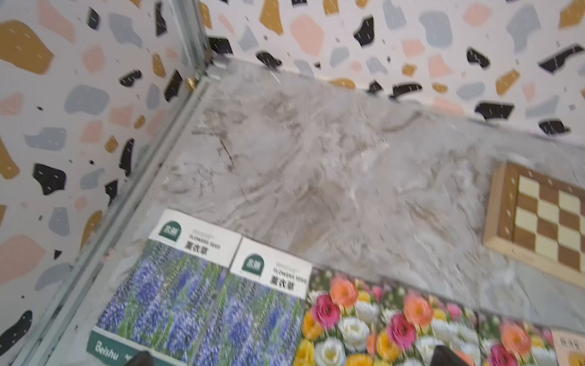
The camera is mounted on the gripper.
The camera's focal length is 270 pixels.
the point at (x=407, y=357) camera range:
28.4 centimetres.
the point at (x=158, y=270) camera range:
32.3 centimetres.
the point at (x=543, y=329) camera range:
30.2 centimetres.
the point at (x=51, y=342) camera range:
30.1 centimetres.
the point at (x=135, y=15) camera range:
40.2 centimetres.
